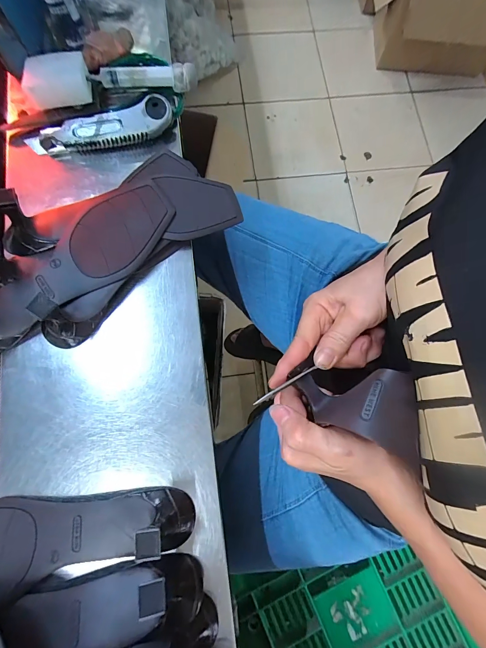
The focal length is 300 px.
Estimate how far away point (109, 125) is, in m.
0.330
